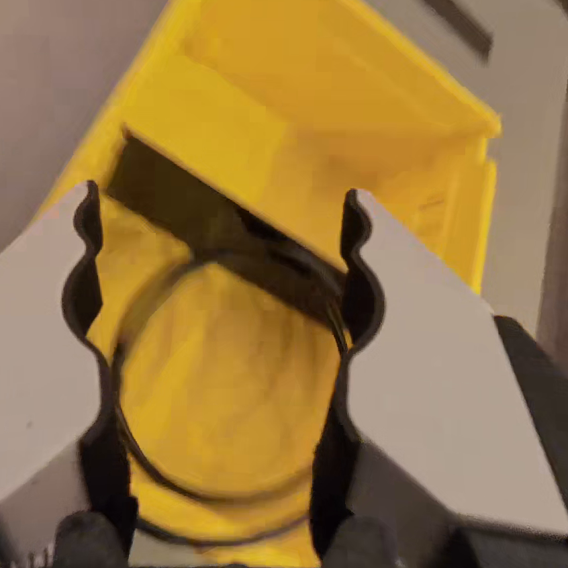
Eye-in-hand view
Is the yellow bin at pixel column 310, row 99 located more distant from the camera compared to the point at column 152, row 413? Yes.
